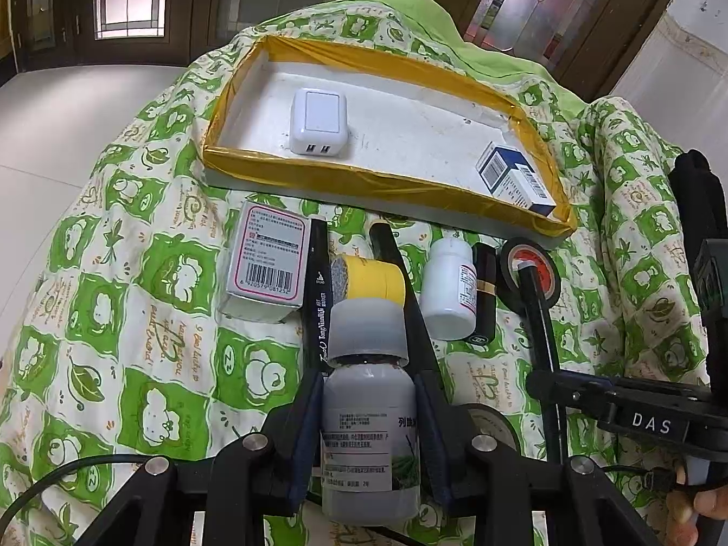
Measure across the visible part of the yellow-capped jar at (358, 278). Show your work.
Actual size ≈ 3.8 cm
Edges: (331, 277), (404, 282)
Size in the image = √((404 - 331)² + (282 - 277)²) = 73 px
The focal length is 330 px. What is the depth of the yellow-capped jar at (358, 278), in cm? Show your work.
Depth = focal length · actual size / size in the image = 330 · 3.8 / 73 = 17.2 cm
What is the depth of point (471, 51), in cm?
46.2
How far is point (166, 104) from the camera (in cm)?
21.8
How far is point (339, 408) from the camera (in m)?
0.10
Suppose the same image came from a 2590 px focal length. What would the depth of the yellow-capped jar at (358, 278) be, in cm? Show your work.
Depth = focal length · actual size / size in the image = 2590 · 3.8 / 73 = 134.8 cm
